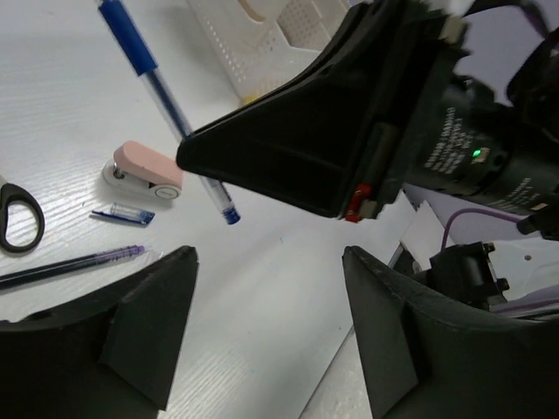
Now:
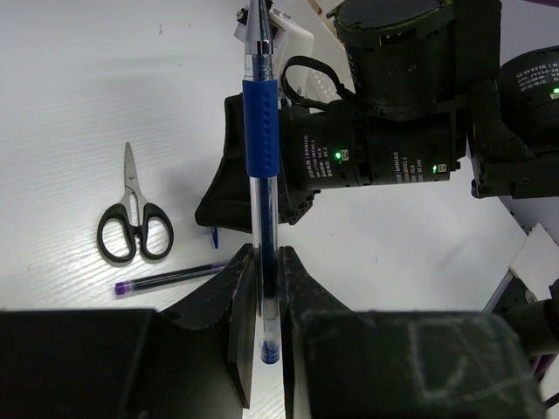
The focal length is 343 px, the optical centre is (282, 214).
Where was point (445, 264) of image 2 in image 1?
[346, 240]
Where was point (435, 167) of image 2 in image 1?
moved
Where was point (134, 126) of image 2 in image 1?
out of view
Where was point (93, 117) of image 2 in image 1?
out of view
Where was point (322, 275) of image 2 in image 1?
[225, 258]
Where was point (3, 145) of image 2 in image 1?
out of view
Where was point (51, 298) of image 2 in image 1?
out of view
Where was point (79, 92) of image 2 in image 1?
out of view
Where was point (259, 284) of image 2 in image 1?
moved
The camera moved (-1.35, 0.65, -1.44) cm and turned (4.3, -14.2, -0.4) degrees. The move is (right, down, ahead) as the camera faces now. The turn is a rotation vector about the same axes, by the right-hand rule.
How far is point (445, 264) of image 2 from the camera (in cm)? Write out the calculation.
Match in image 1: (346, 240)
Lens distortion: small
Without the rotation = (346, 240) rotated by (-4.3, 14.2, 0.4) degrees = (441, 270)
Parallax in y = 270 - 264 = 6 px, too small to triangulate
Depth by eye ≈ 45.9 cm
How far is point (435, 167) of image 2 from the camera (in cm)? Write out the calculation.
Match in image 1: it moved, so can't triangulate
Depth by eye ≈ 20.3 cm
